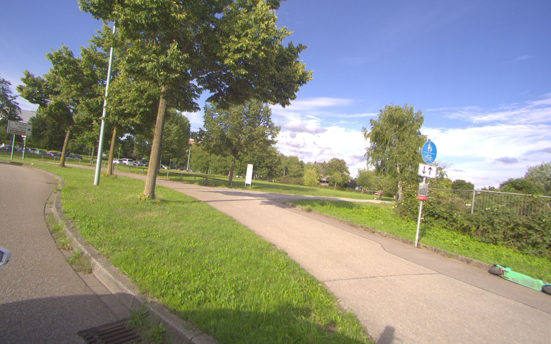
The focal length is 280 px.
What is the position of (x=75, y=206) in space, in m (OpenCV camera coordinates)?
(-5.16, 0.67, 7.26)

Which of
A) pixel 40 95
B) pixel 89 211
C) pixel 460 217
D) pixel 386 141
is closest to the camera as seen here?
pixel 89 211

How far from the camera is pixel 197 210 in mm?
9516

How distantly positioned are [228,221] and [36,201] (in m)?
5.54

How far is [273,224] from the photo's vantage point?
861 cm

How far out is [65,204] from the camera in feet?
24.0

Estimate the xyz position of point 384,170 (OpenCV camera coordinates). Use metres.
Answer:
(13.15, -1.03, 34.63)

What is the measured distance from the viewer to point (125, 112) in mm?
10681

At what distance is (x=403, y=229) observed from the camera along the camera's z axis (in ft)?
34.4

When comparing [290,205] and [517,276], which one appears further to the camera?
[290,205]

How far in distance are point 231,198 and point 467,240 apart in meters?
10.2

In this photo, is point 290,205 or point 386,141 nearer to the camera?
point 290,205

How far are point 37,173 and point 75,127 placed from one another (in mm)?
10676

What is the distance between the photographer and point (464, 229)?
11.7m

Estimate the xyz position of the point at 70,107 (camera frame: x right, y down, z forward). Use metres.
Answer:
(-18.03, -6.11, 24.70)

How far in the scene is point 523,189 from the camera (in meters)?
50.7

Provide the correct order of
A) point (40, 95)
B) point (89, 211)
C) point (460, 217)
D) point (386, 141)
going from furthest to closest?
1. point (386, 141)
2. point (40, 95)
3. point (460, 217)
4. point (89, 211)

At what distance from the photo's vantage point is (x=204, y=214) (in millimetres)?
9039

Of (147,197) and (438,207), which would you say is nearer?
(147,197)

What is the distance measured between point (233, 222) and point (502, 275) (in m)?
6.29

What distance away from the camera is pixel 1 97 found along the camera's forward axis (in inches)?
1951

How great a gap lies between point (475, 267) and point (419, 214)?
8138mm

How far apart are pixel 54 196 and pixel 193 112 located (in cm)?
547
